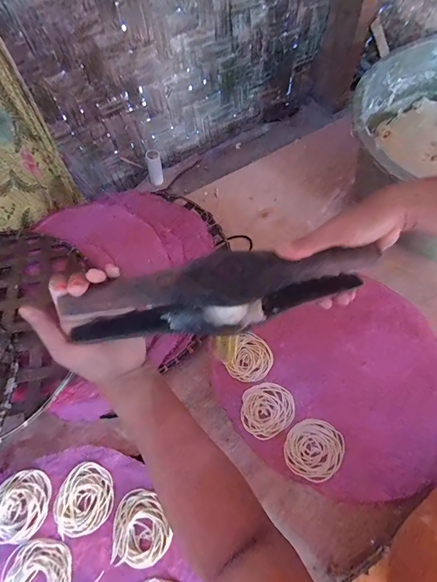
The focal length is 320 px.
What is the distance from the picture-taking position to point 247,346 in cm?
49.6

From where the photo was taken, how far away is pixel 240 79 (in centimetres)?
77.7

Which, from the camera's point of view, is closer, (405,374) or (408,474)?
(408,474)

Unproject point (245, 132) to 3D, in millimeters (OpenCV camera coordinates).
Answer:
(74, -438, 878)

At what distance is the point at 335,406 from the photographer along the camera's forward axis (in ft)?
1.483

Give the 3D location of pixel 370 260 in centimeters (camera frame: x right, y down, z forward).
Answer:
(15.3, -3.1, 32.2)

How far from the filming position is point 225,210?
2.139 feet

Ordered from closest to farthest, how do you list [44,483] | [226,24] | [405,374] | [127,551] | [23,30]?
[127,551], [44,483], [405,374], [23,30], [226,24]

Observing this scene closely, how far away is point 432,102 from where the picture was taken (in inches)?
24.27

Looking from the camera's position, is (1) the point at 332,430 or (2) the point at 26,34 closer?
(1) the point at 332,430

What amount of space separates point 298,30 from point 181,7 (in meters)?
0.302

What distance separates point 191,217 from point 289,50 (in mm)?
516

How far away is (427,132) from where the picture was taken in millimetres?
576

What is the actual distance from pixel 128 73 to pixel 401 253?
624 mm

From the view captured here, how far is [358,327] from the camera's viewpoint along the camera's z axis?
1.638 feet

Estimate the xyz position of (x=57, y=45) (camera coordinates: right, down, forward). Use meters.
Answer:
(-0.277, -0.422, 0.548)

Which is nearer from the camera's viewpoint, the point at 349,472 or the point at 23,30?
the point at 349,472

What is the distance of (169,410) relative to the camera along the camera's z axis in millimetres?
345

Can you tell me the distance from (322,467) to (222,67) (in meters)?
0.820

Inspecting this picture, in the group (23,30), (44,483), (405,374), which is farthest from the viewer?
(23,30)

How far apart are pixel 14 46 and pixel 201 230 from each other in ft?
1.383

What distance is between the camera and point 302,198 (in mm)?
650

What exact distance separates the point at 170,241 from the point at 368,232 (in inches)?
14.30
